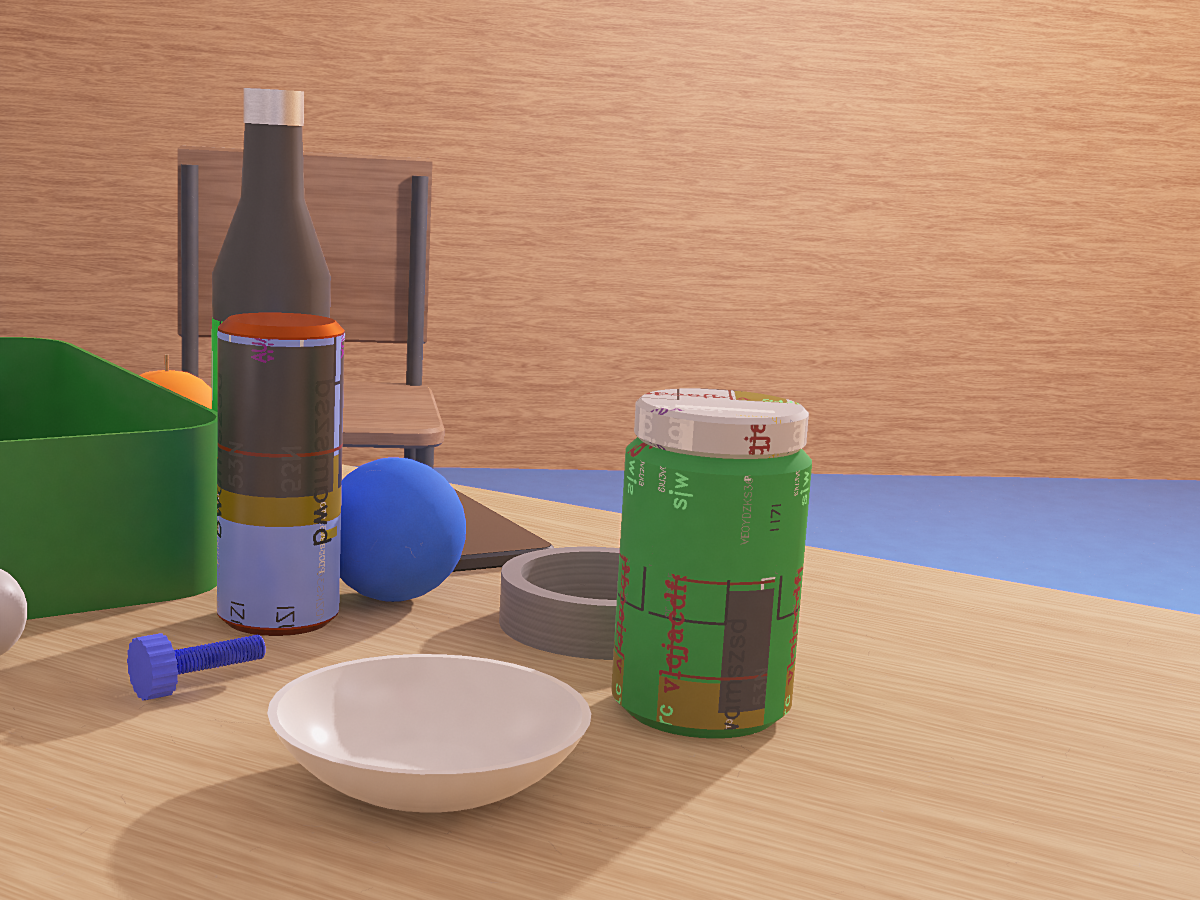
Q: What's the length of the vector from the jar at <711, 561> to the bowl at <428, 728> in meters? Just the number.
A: 0.119
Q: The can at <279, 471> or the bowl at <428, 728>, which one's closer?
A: bowl
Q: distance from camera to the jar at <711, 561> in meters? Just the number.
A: 0.557
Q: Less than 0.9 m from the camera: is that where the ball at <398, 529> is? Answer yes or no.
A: yes
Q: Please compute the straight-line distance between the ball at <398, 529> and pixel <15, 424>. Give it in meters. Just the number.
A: 0.370
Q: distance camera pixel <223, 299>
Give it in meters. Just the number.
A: 0.777
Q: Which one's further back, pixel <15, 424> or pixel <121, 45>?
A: pixel <121, 45>
